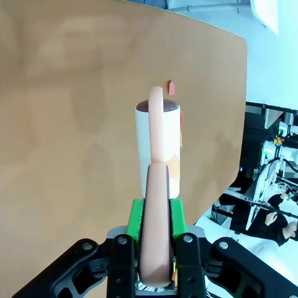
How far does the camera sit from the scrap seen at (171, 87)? It's 43.1 centimetres away.
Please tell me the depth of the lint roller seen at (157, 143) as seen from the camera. Close to 16.5 centimetres.
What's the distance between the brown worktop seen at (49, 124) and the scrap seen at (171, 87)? It comes to 25.3 centimetres.
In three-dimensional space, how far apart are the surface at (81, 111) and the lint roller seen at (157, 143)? Approximately 17.1 centimetres.
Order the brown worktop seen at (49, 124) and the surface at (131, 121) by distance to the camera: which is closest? The brown worktop seen at (49, 124), it seems.
